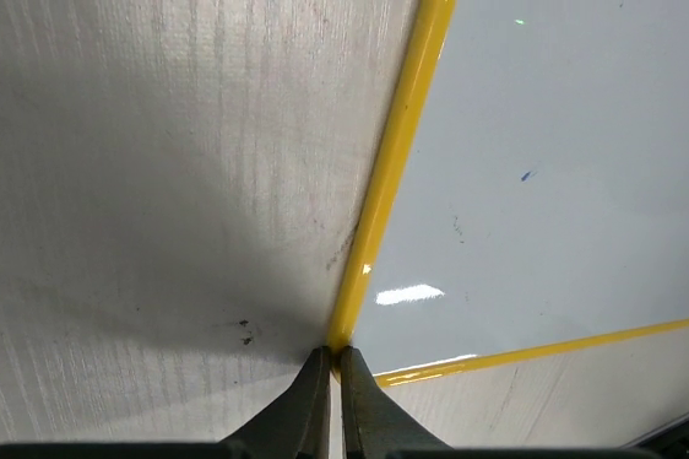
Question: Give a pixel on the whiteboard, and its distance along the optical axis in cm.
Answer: 559,184, 15.0cm

